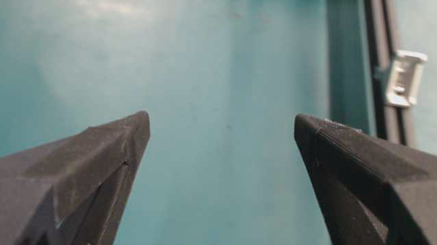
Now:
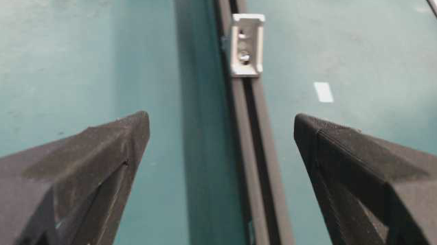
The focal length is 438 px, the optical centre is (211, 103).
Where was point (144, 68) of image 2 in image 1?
[299, 83]
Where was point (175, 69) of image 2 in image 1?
[325, 88]
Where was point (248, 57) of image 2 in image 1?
[403, 89]
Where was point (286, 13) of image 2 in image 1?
[429, 51]
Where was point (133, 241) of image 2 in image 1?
[285, 230]
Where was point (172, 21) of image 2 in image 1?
[324, 44]
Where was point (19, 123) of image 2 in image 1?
[196, 113]
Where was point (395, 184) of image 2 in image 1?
on the gripper
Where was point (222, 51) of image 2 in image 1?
[376, 79]
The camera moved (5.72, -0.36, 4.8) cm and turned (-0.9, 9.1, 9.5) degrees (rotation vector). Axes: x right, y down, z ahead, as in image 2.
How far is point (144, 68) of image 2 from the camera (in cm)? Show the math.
Same point in image 1: (299, 83)
Lens distortion: small
Corrected for the turn = (299, 83) rotated by (0.9, -9.1, -9.5) degrees = (224, 68)
Shift in x = 224 - 144 = 80 px
Pixels from centre = 224 - 211 = 13 px
Depth = (focal length * move right - pixels from centre * move ahead) / shift = (438 * 5.72 - 13 * 4.8) / 80 = (2505.36 - 62.4) / 80 = 2442.96 / 80 = 30.5 cm
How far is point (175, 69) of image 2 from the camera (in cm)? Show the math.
Same point in image 1: (325, 88)
Lens distortion: small
Corrected for the turn = (325, 88) rotated by (0.9, -9.1, -9.5) degrees = (249, 69)
Shift in x = 249 - 175 = 74 px
Pixels from centre = 249 - 211 = 38 px
Depth = (focal length * move right - pixels from centre * move ahead) / shift = (438 * 5.72 - 38 * 4.8) / 74 = (2505.36 - 182.4) / 74 = 2322.96 / 74 = 31.4 cm
